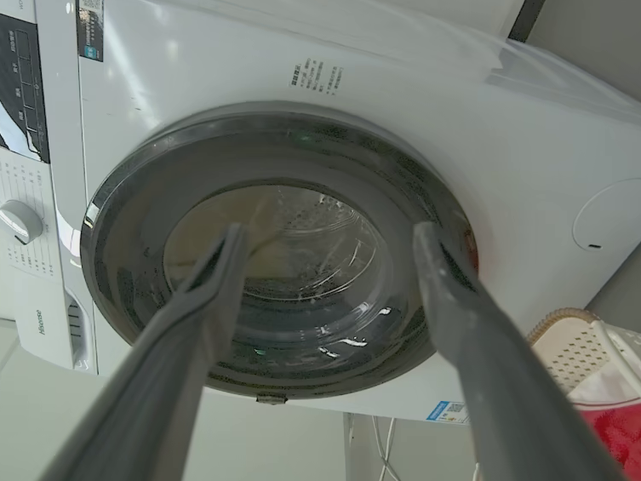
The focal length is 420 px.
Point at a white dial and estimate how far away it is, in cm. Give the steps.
Pixel: (19, 220)
Opposite edges: (3, 204), (36, 236)
Size in pixels = sqrt((36 - 3)**2 + (236 - 204)**2) = 46 px
Actual size ~ 5.3 cm
Depth = focal length * actual size / size in pixels = 420 * 5.3 / 46 = 48.4 cm
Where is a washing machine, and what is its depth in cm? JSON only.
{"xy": [204, 92], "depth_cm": 41.7}
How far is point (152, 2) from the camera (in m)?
0.37
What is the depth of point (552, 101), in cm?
43.5
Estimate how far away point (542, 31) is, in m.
0.90
